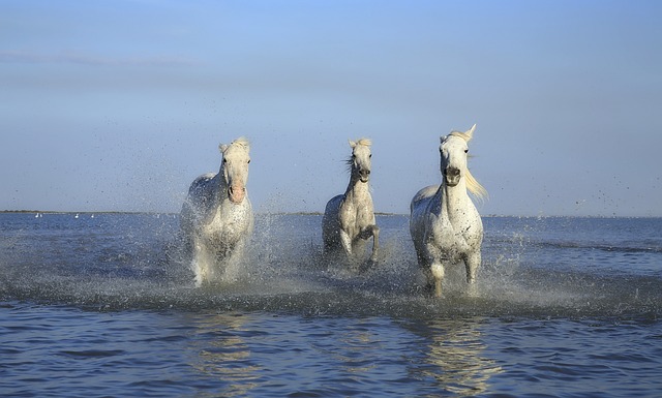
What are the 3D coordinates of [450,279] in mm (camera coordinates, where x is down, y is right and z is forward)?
(1208, 1789, 11883)

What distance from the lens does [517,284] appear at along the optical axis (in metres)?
13.3

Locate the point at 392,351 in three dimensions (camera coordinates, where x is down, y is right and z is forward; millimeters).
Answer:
(1419, 570, 7355)

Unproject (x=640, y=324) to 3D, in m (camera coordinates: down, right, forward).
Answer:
(1.43, 3.54, 9.06)

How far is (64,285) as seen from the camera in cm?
1247

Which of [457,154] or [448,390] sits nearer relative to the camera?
[448,390]

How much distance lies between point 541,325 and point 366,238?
667cm

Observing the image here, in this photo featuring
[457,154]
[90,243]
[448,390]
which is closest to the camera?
[448,390]

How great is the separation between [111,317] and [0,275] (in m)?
6.13

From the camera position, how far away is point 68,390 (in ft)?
19.3

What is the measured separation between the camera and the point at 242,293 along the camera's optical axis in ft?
36.8

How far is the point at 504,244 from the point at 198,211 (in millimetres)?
19509

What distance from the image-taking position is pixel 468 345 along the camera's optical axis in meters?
7.64

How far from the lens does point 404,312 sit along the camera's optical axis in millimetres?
9742

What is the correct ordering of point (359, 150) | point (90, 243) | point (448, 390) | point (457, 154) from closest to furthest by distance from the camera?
point (448, 390) → point (457, 154) → point (359, 150) → point (90, 243)

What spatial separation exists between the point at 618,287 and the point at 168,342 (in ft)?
27.0

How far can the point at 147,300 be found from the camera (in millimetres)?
10586

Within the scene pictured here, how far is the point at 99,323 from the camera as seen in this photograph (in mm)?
8859

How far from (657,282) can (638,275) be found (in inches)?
70.3

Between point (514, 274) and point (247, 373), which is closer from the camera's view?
point (247, 373)

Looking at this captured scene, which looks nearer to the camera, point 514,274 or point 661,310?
point 661,310

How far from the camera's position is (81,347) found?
7.43m

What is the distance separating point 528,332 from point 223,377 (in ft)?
12.0
